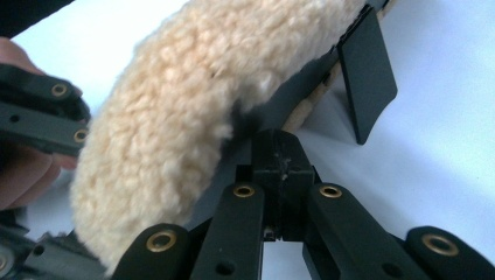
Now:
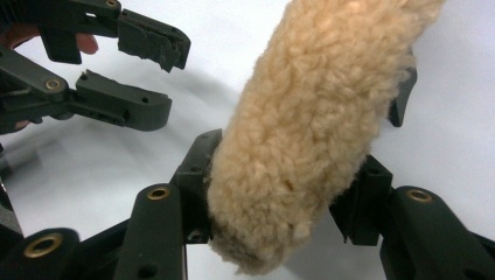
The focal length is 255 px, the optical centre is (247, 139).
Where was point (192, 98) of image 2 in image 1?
hidden
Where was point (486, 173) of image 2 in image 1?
[437, 203]
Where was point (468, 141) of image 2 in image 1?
[430, 167]
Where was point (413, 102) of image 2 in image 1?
[385, 117]
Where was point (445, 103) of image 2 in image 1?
[418, 121]
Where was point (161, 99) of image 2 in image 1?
moved
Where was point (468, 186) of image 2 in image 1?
[416, 214]
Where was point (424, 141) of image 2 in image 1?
[384, 162]
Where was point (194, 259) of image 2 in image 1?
hidden
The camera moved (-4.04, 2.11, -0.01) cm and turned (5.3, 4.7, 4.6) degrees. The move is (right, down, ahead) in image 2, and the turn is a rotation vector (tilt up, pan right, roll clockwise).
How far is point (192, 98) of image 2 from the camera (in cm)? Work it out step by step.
Match in image 1: hidden, so can't triangulate
Depth ≈ 22.5 cm
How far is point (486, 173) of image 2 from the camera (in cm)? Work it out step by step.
Match in image 1: (437, 203)
Lens distortion: small
With the camera's turn undone = (437, 203) rotated by (-5.3, -4.7, -4.6) degrees = (416, 210)
Shift in x = 416 - 486 = -70 px
Pixels from centre = 416 - 247 = 169 px
Depth = (focal length × move right - pixels from centre × move ahead) / shift = (255 × (-4.04) - 169 × (-0.01)) / (-70) = (-1030.2 - (-1.69)) / (-70) = -1028.51 / (-70) = 14.7 cm
